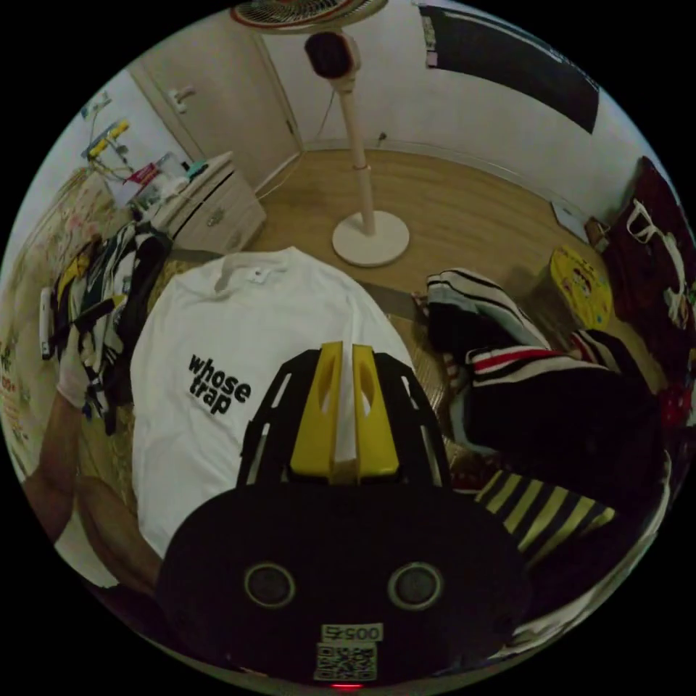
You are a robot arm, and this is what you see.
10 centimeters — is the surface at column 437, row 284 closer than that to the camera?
no
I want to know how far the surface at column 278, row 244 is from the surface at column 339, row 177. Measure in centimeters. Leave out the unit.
68.9
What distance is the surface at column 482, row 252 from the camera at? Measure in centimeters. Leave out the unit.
79.1
